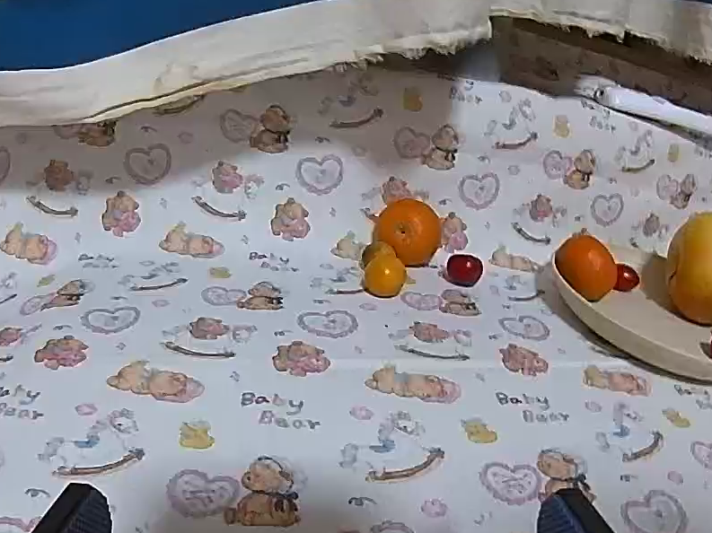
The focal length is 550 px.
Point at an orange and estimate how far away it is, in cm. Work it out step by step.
Position in the image: (409, 223)
Opposite edges: (385, 208), (436, 251)
Size in the image = √((436 − 385)² + (251 − 208)²) = 67 px
Physical size ≈ 4.9 cm
Distance from the camera = focal length × physical size / size in the image = 550 × 4.9 / 67 = 40.2 cm
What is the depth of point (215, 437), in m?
0.237
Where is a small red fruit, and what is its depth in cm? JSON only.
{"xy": [464, 268], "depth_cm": 38.5}
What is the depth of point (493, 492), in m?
0.220
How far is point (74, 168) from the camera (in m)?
0.379
